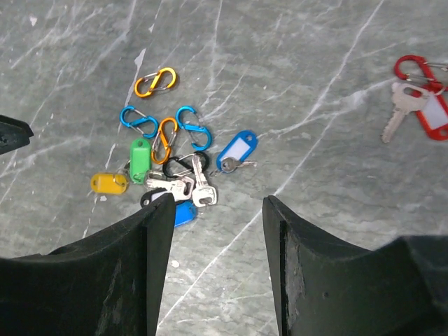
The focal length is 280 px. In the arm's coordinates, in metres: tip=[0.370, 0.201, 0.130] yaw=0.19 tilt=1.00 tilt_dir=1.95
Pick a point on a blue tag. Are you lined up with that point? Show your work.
Blue tag: pixel (245, 143)
Going straight down, the gripper lands at: (262, 194)
Gap right in the image ≈ -0.016 m
Gap up in the image ≈ 0.049 m
Image right, in the arm's axes = (cos(yaw), sin(yaw)) = (cos(0.19), sin(0.19)) = (0.982, 0.189)
Image up, in the arm's axes = (-sin(yaw), cos(yaw)) = (-0.189, 0.982)
Move = gap right × image right + gap up × image up = -0.016 × (0.982, 0.189) + 0.049 × (-0.189, 0.982) = (-0.025, 0.045) m
New position = tip + move = (0.370, 0.201) + (-0.025, 0.045) = (0.345, 0.246) m
Length of the move = √((-0.025)² + 0.045²) = 0.051 m
Lined up (within 0.02 m)? 0.051 ≥ 0.02, so no
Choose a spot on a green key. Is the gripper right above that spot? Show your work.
Green key: pixel (141, 147)
Going straight down, the gripper lands at: (262, 194)
Gap right in the image ≈ -0.130 m
Gap up in the image ≈ 0.049 m
Image right, in the arm's axes = (cos(yaw), sin(yaw)) = (cos(0.19), sin(0.19)) = (0.982, 0.189)
Image up, in the arm's axes = (-sin(yaw), cos(yaw)) = (-0.189, 0.982)
Move = gap right × image right + gap up × image up = -0.130 × (0.982, 0.189) + 0.049 × (-0.189, 0.982) = (-0.137, 0.024) m
New position = tip + move = (0.370, 0.201) + (-0.137, 0.024) = (0.233, 0.225) m
Length of the move = √((-0.137)² + 0.024²) = 0.139 m
Lined up (within 0.02 m)? 0.139 ≥ 0.02, so no
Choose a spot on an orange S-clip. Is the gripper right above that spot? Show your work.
Orange S-clip: pixel (157, 75)
Going straight down, the gripper lands at: (262, 194)
Gap right in the image ≈ -0.112 m
Gap up in the image ≈ 0.127 m
Image right, in the arm's axes = (cos(yaw), sin(yaw)) = (cos(0.19), sin(0.19)) = (0.982, 0.189)
Image up, in the arm's axes = (-sin(yaw), cos(yaw)) = (-0.189, 0.982)
Move = gap right × image right + gap up × image up = -0.112 × (0.982, 0.189) + 0.127 × (-0.189, 0.982) = (-0.134, 0.104) m
New position = tip + move = (0.370, 0.201) + (-0.134, 0.104) = (0.236, 0.305) m
Length of the move = √((-0.134)² + 0.104²) = 0.170 m
Lined up (within 0.02 m)? 0.170 ≥ 0.02, so no
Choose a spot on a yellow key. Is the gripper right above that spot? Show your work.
Yellow key: pixel (103, 182)
Going straight down, the gripper lands at: (262, 194)
Gap right in the image ≈ -0.180 m
Gap up in the image ≈ 0.012 m
Image right, in the arm's axes = (cos(yaw), sin(yaw)) = (cos(0.19), sin(0.19)) = (0.982, 0.189)
Image up, in the arm's axes = (-sin(yaw), cos(yaw)) = (-0.189, 0.982)
Move = gap right × image right + gap up × image up = -0.180 × (0.982, 0.189) + 0.012 × (-0.189, 0.982) = (-0.179, -0.022) m
New position = tip + move = (0.370, 0.201) + (-0.179, -0.022) = (0.191, 0.179) m
Length of the move = √((-0.179)² + (-0.022)²) = 0.180 m
Lined up (within 0.02 m)? 0.180 ≥ 0.02, so no
